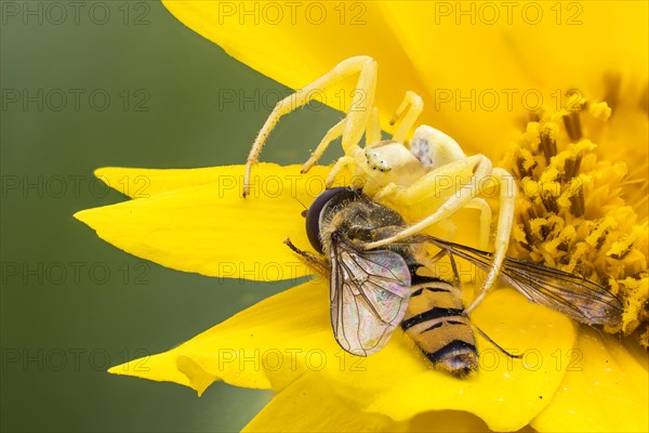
camera range to the hoverfly = 53 millimeters
the goldenrod crab spider at pixel (401, 160) depth estimate = 58 millimeters
distance from the goldenrod crab spider at pixel (401, 160) to the hoverfly at pixel (419, 294) = 7 millimeters
